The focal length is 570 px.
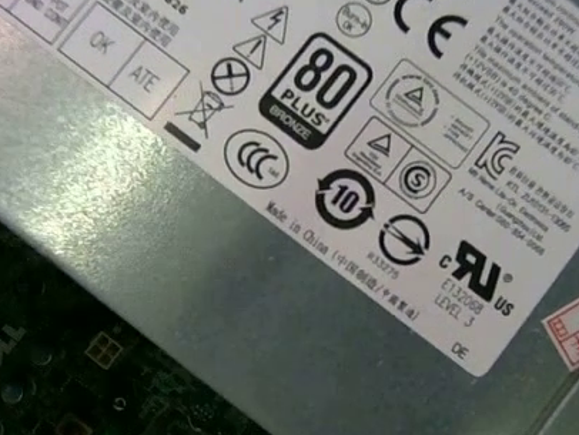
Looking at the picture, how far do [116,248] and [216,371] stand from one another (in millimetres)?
18

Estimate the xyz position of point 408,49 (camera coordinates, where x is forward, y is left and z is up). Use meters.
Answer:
(0.067, -0.014, 0.020)

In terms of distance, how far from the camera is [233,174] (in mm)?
66

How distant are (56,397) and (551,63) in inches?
7.70

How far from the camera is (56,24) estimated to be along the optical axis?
68 millimetres

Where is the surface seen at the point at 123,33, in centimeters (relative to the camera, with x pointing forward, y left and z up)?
(6.8, 1.9, 2.1)

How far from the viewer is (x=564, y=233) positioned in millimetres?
65

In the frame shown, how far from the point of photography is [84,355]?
0.203 meters

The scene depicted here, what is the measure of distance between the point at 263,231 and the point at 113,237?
0.017 meters

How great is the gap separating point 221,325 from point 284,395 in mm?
11

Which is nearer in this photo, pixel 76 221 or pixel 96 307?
pixel 76 221

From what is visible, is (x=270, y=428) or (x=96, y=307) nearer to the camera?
(x=270, y=428)

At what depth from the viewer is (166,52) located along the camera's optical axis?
0.067 meters

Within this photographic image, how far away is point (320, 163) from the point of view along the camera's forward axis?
6.6 cm

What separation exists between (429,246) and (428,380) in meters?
0.015

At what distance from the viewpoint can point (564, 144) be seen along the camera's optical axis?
6.6 cm

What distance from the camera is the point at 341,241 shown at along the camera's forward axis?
65mm

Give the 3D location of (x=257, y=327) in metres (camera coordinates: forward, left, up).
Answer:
(0.064, 0.004, -0.013)

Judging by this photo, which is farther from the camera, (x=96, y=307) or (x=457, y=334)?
(x=96, y=307)

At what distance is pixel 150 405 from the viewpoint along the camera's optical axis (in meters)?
0.201
